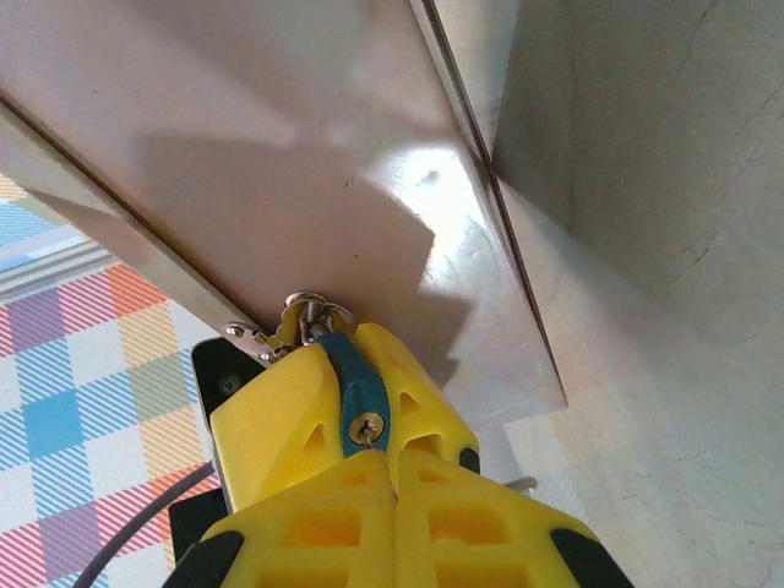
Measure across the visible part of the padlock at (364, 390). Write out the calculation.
True size ~ 1.0 cm
Edge pixels: (341, 396), (385, 385)
Size in the image = sqrt((385 - 341)**2 + (396 - 385)**2) = 45 px
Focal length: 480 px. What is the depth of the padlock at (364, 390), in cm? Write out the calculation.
Distance = focal length * true size / size in the image = 480 * 1.0 / 45 = 10.7 cm
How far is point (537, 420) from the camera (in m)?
0.431
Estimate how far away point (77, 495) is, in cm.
71.2
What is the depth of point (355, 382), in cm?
10.7
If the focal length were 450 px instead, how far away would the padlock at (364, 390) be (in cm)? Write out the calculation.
Distance = focal length * true size / size in the image = 450 * 1.0 / 45 = 10.0 cm
